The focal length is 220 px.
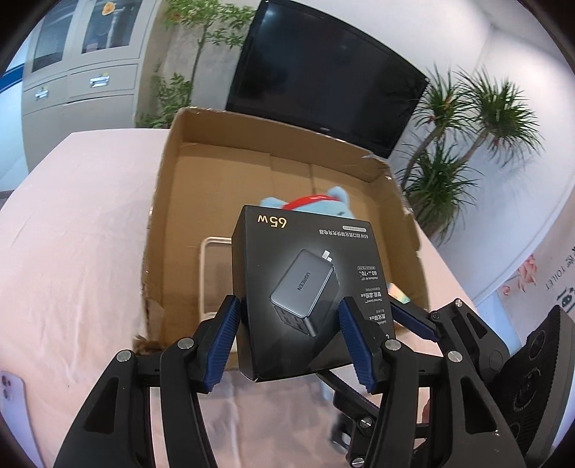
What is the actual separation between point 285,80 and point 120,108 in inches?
32.00

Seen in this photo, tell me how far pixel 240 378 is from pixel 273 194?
0.321 m

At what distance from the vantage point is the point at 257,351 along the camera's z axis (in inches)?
4.23

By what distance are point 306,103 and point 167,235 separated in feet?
3.456

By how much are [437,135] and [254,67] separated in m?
1.259

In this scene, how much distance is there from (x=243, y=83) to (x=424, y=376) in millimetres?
1202

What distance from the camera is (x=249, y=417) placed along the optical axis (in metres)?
0.239

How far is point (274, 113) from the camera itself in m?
1.035

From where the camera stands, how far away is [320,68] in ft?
2.827

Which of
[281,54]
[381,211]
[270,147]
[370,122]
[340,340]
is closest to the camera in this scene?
[340,340]

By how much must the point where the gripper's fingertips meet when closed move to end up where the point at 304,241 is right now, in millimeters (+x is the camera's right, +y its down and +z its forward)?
(12, -36, 13)

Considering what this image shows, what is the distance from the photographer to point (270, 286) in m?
0.124

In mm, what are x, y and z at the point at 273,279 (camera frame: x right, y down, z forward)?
(-8, 21, 125)

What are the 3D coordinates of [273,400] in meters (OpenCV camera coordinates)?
(-0.019, 0.229, 0.266)

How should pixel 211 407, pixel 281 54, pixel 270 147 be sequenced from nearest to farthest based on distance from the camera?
pixel 211 407
pixel 270 147
pixel 281 54

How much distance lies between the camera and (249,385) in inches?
10.75

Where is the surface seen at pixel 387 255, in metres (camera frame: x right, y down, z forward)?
(0.239, 0.028, 0.489)

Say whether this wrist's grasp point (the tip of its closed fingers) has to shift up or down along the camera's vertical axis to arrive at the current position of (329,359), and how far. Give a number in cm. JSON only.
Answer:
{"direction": "down", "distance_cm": 3.3}

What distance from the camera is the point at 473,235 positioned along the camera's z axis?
1374 mm

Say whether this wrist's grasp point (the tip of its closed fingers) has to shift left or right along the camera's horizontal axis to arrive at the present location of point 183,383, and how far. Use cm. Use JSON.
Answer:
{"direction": "left", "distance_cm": 3.5}

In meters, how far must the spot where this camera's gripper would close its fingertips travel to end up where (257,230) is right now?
0.047

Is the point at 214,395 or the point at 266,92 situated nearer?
the point at 214,395

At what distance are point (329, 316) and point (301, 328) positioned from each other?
19 millimetres

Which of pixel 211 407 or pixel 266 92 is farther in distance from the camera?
pixel 266 92

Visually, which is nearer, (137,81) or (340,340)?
(340,340)

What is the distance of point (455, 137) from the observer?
121.4 cm

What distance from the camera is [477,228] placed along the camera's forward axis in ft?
4.395
